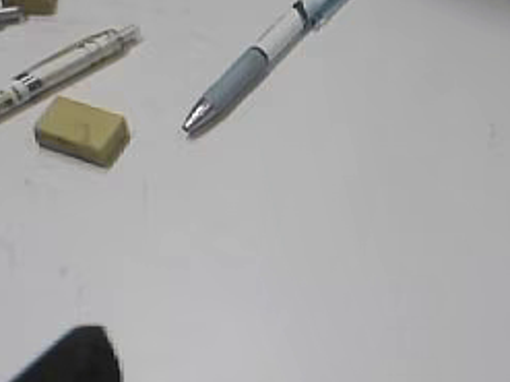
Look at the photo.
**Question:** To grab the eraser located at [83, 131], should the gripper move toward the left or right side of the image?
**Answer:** Left.

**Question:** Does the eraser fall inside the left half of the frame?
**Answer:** Yes.

